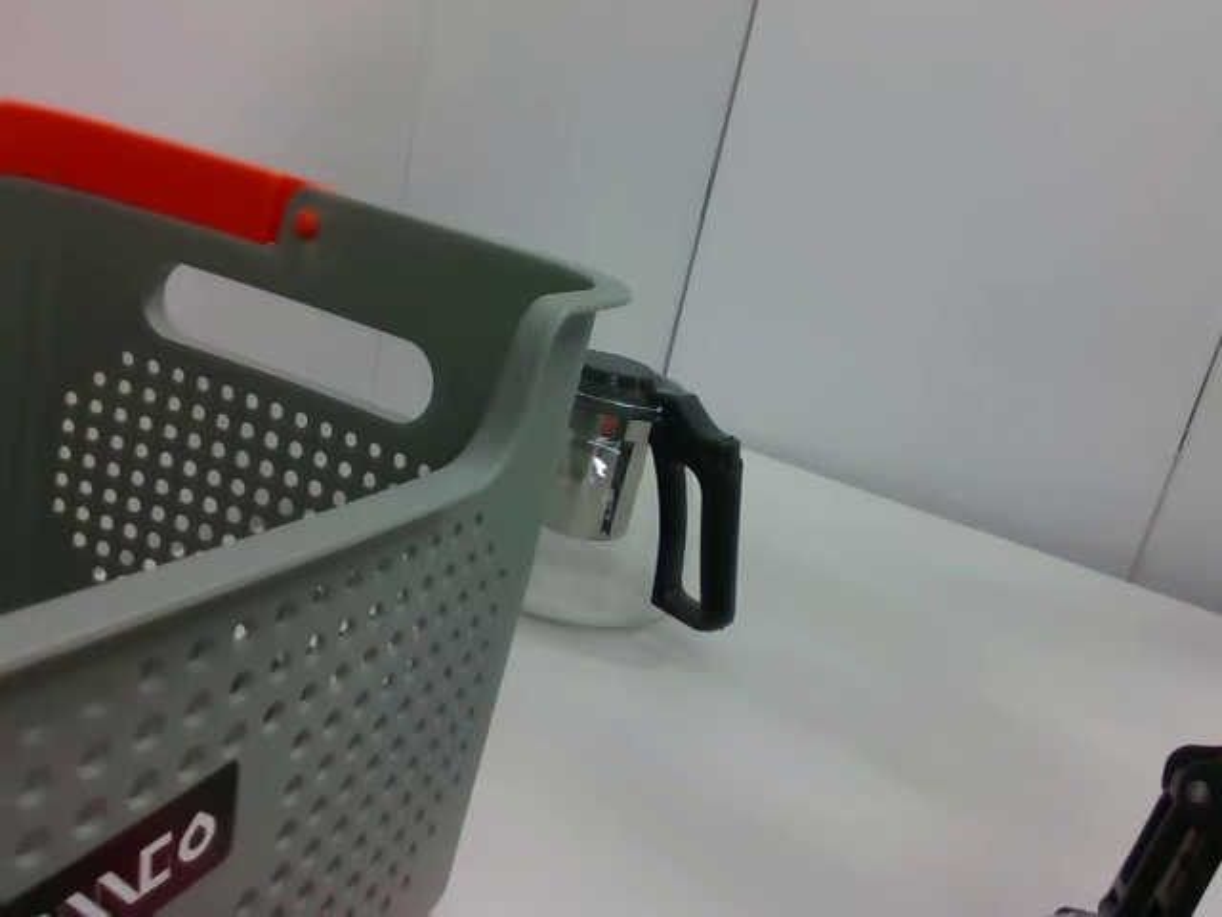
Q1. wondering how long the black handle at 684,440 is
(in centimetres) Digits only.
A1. 10.9

